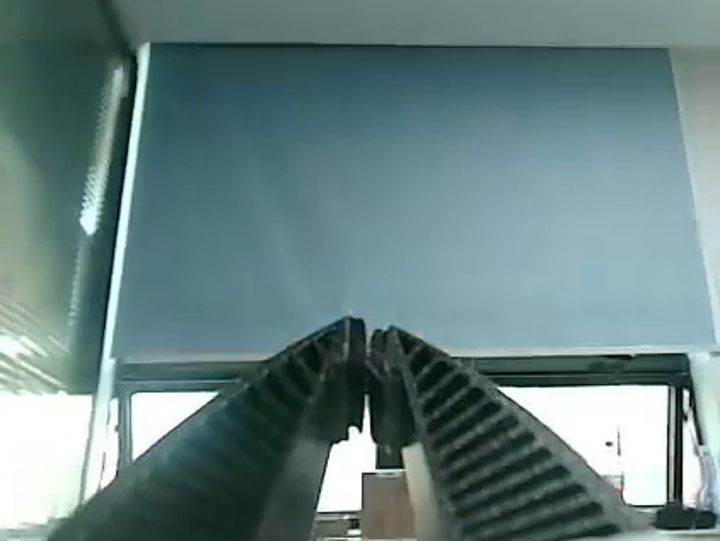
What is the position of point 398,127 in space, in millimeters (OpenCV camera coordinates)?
(115, -433, 2298)

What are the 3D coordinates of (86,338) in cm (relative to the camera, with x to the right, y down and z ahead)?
(-70.5, 17.4, 206.4)

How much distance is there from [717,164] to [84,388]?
202.3cm

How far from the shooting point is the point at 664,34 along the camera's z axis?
2331 millimetres

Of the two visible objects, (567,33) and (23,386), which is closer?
(23,386)

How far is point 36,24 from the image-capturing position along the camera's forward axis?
168.0 cm

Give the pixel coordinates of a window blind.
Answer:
(413, 195)

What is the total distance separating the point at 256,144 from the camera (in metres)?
2.251

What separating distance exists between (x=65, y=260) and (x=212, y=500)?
1.945m

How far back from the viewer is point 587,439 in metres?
2.342

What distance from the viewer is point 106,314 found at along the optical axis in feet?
7.106

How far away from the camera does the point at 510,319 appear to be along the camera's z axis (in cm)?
219.2

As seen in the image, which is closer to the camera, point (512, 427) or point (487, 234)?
point (512, 427)

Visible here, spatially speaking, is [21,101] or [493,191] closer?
[21,101]

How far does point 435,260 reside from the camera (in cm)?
221.5

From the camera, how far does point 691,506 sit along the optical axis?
7.476ft

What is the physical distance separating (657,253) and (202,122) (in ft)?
4.622

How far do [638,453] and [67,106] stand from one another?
1.873 meters
